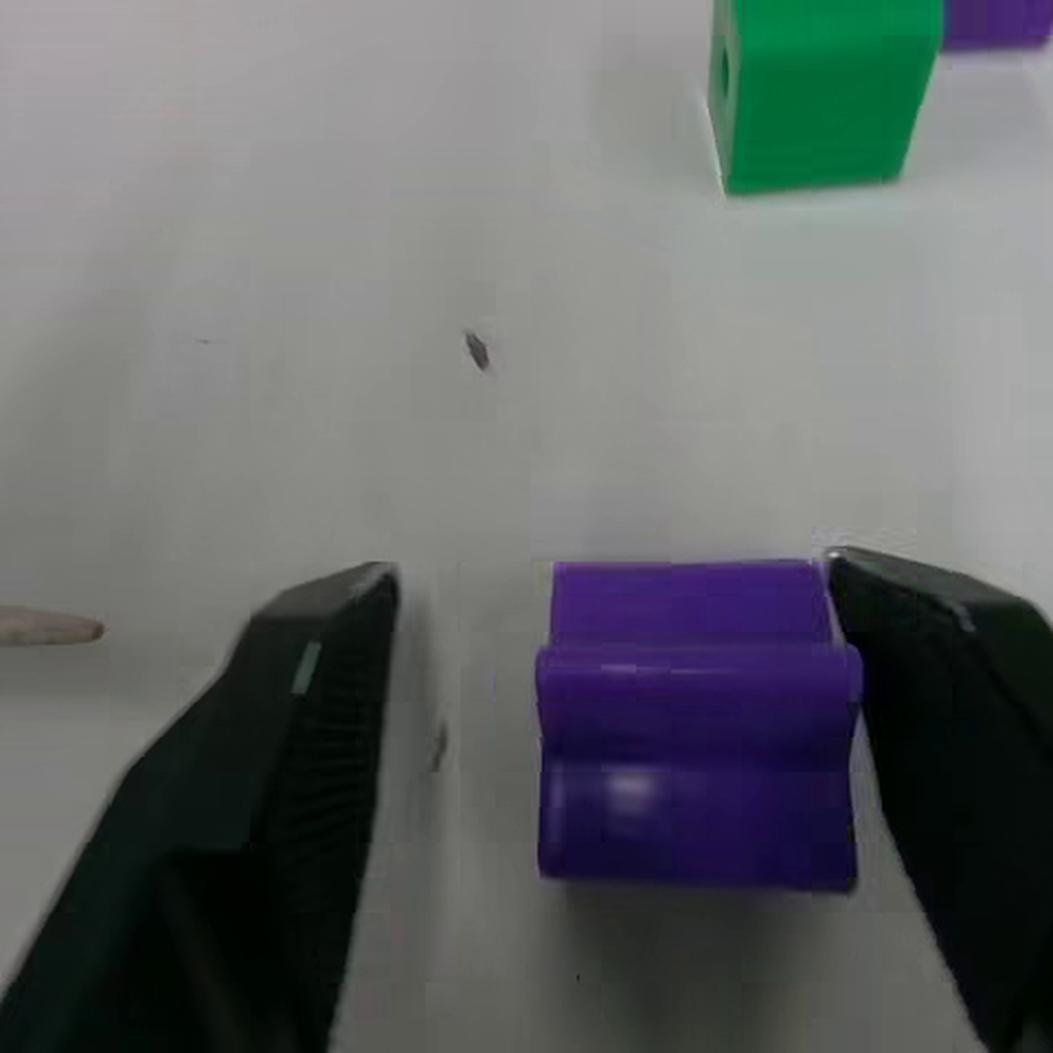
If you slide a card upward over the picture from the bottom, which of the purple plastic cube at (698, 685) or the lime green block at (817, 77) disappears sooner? the purple plastic cube
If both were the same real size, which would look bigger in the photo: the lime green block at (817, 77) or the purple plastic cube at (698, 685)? the purple plastic cube
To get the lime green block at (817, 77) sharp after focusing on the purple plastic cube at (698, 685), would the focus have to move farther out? yes
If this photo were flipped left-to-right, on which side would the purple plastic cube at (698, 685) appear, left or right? left
